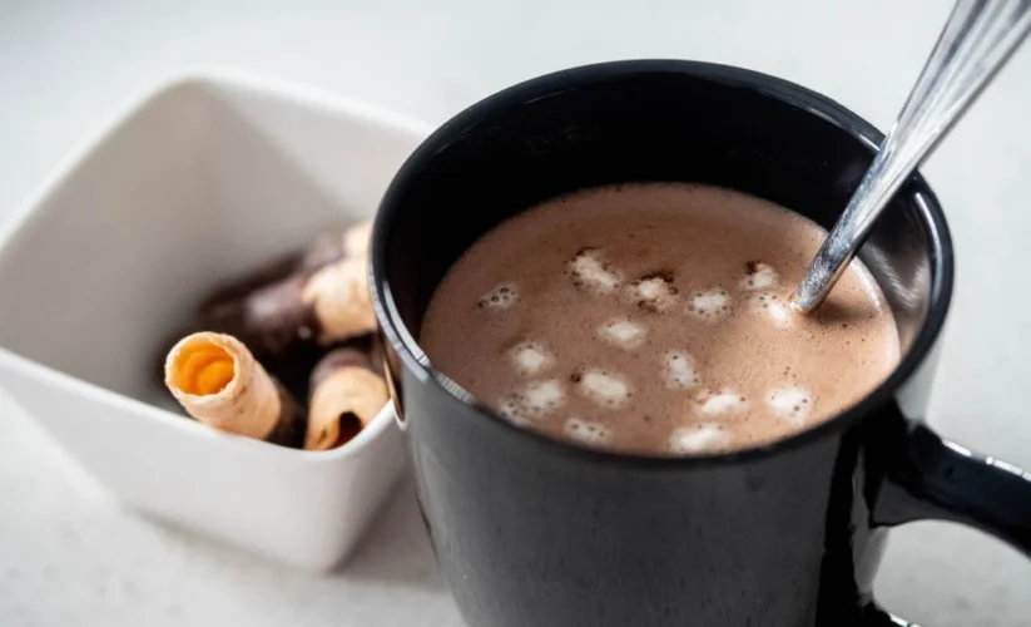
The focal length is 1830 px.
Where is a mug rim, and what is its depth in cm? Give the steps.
Pixel: (710, 74)
Edges: (375, 225), (951, 275)
Size in the image = sqrt((951 - 375)^2 + (275 - 225)^2) = 578 px
Actual size: about 8.1 cm
Depth = focal length * actual size / size in the image = 1830 * 8.1 / 578 = 25.6 cm
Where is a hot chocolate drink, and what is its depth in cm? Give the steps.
Pixel: (657, 322)
Edges: (427, 311), (897, 337)
Size in the image = sqrt((897 - 427)^2 + (337 - 311)^2) = 471 px
Actual size: about 7.1 cm
Depth = focal length * actual size / size in the image = 1830 * 7.1 / 471 = 27.6 cm
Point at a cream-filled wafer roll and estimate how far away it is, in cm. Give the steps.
Pixel: (232, 390)
Edges: (170, 350), (303, 438)
Size in the image = sqrt((303 - 170)^2 + (438 - 350)^2) = 159 px
Actual size: about 2.7 cm
Depth = focal length * actual size / size in the image = 1830 * 2.7 / 159 = 31.1 cm
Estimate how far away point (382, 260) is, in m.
0.256
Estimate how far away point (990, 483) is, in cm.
23.7
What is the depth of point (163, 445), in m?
0.309
